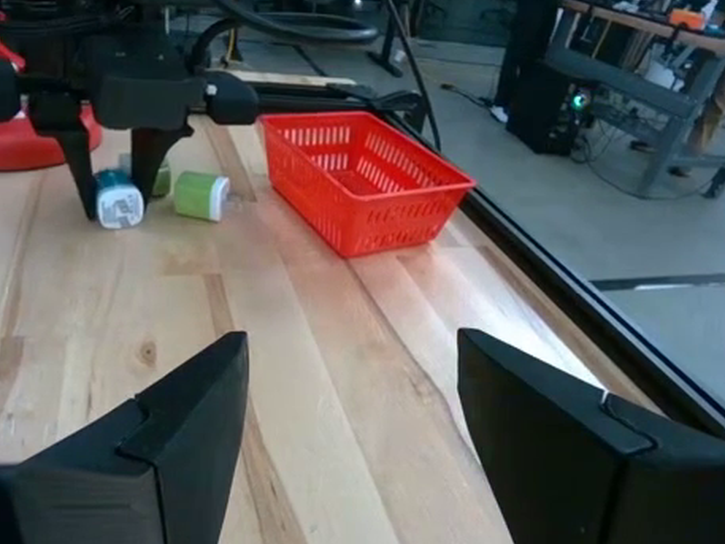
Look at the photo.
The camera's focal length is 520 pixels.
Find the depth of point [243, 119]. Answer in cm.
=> Point [243, 119] appears at a camera distance of 34.9 cm.
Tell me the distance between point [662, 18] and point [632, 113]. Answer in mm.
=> A string stretched from point [662, 18] to point [632, 113] would measure 544 mm.
